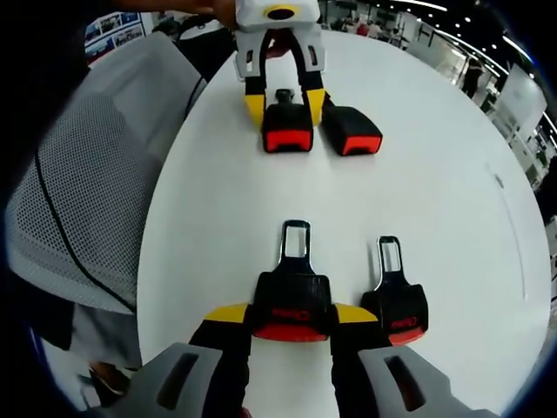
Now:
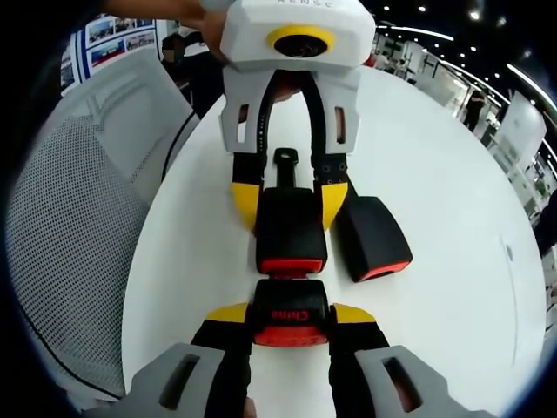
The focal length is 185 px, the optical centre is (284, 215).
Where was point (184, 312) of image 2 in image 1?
[205, 191]
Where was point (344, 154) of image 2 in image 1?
[318, 72]
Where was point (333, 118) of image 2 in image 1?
[308, 52]
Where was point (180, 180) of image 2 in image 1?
[198, 117]
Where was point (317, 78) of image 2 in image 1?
[294, 31]
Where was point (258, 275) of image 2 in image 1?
[265, 155]
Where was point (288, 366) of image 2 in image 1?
[293, 219]
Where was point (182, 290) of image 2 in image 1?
[204, 177]
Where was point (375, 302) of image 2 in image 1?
[358, 172]
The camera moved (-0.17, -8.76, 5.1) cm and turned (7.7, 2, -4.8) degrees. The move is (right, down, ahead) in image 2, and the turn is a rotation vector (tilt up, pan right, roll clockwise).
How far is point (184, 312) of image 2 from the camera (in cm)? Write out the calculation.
Match in image 1: (205, 191)
Lens distortion: too large to triangulate
Estimated depth ≈ 12.0 cm
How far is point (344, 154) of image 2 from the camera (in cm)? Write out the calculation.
Match in image 1: (318, 72)
Lens distortion: too large to triangulate
Estimated depth ≈ 13.0 cm
